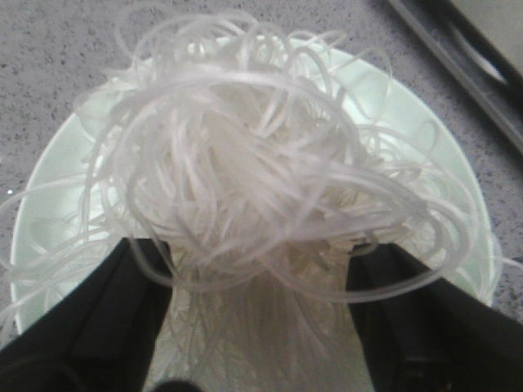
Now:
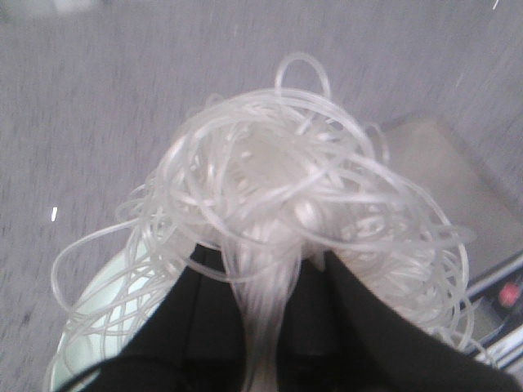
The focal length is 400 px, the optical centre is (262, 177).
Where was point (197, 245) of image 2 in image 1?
on the gripper
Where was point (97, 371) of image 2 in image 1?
on the gripper
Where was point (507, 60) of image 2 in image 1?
out of view
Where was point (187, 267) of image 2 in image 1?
on the gripper
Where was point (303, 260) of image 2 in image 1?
moved
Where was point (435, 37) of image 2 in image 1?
out of view
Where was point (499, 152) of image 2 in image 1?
out of view
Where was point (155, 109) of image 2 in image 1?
out of view
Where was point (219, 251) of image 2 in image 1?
moved
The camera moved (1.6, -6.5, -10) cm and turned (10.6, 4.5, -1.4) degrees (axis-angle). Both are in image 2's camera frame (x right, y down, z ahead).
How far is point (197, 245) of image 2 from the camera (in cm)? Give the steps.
Match in image 1: it moves with the camera, so can't triangulate
Depth ≈ 10.7 cm
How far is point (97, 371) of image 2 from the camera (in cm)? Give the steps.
Match in image 1: it moves with the camera, so can't triangulate
Depth ≈ 8.1 cm
